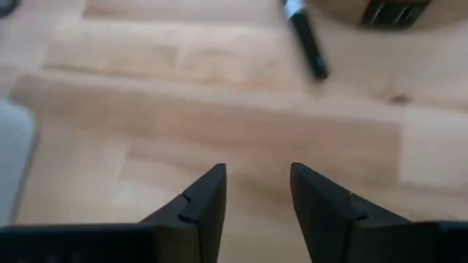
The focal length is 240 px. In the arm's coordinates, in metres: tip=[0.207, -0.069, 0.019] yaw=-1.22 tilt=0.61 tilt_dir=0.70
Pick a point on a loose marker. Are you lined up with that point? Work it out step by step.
Loose marker: pixel (307, 40)
Where the gripper would land if it went straight down: (269, 175)
Gap right in the image: about 0.027 m
Gap up in the image: about 0.086 m
Image right, in the arm's axes = (cos(yaw), sin(yaw)) = (cos(-1.22), sin(-1.22)) = (0.344, -0.939)
Image up, in the arm's axes = (-sin(yaw), cos(yaw)) = (0.939, 0.344)
Move = gap right * image right + gap up * image up = 0.027 * (0.344, -0.939) + 0.086 * (0.939, 0.344) = (0.090, 0.004) m
Target = tip + move = (0.207, -0.069) + (0.090, 0.004) = (0.297, -0.065) m
Distance to move = sqrt(0.090^2 + 0.004^2) = 0.090 m
Lined up (within 0.02 m)? 0.090 >= 0.02, so no
